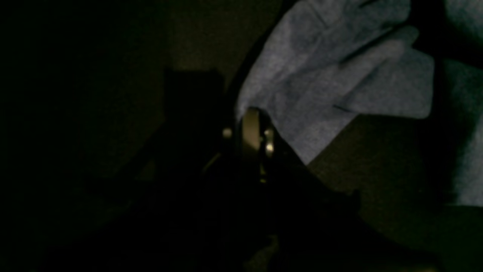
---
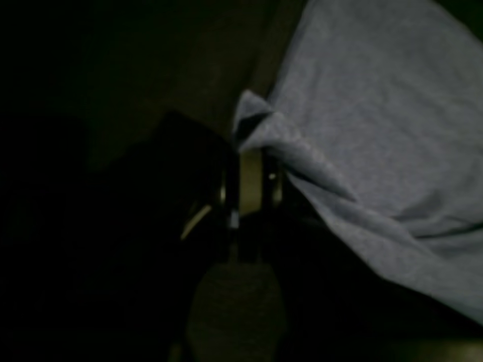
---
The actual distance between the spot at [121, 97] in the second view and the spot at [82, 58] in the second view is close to 0.038 m.
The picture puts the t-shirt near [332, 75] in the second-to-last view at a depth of 0.114 m.
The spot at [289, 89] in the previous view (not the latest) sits 0.117 m from the camera.
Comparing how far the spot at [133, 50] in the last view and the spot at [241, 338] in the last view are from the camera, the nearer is the spot at [241, 338] in the last view.
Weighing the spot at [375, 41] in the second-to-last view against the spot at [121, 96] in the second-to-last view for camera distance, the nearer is the spot at [375, 41] in the second-to-last view.
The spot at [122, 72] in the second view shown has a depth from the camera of 0.204 m.
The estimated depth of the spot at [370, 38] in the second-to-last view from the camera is 0.114 m.
